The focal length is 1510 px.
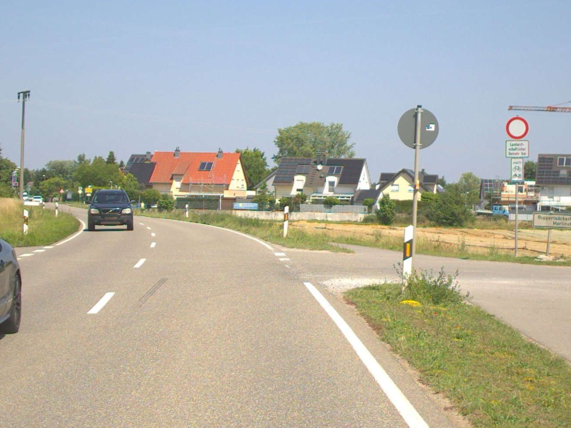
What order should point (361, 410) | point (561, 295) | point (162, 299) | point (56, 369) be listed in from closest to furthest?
1. point (361, 410)
2. point (56, 369)
3. point (162, 299)
4. point (561, 295)

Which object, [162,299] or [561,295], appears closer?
[162,299]

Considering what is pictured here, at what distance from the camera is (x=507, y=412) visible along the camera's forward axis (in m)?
10.4

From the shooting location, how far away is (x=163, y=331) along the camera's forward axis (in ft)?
53.8

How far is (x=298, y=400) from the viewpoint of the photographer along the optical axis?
11064 millimetres

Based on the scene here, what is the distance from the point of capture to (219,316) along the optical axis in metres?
18.2

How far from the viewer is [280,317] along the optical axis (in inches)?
718

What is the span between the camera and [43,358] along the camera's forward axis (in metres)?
13.7

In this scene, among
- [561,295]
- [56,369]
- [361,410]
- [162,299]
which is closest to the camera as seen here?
[361,410]

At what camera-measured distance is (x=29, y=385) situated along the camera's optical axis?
11.6m

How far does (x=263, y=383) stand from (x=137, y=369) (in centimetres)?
145

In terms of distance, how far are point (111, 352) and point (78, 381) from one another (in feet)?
6.76

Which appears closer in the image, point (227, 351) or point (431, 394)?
point (431, 394)

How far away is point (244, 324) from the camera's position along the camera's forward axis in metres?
17.1

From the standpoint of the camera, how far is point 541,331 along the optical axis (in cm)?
1912

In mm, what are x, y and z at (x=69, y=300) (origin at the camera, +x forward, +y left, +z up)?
(20715, 2964, -1186)

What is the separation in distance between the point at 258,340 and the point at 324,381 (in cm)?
323

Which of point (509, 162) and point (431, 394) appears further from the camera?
point (509, 162)

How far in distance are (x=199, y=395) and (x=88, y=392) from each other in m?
0.88

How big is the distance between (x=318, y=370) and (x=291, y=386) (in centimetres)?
129

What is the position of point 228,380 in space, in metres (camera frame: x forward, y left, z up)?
(12.26, 0.47, -1.34)

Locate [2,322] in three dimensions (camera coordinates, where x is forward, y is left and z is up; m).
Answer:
(14.24, 2.67, -1.01)

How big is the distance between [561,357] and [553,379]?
2.35 meters
